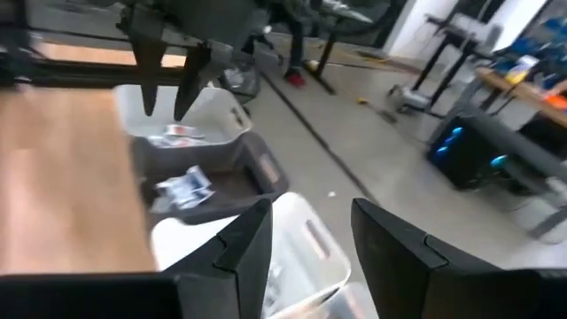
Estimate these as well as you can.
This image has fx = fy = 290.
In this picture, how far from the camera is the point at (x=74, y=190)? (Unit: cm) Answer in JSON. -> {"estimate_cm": 38.4}
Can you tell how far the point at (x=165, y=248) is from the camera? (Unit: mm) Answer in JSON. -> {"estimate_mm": 290}
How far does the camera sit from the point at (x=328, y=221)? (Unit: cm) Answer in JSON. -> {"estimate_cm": 168.8}
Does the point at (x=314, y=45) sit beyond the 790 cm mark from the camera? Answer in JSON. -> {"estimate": false}
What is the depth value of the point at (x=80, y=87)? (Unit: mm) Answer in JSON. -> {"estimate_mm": 551}
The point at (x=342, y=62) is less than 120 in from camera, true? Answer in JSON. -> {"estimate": false}
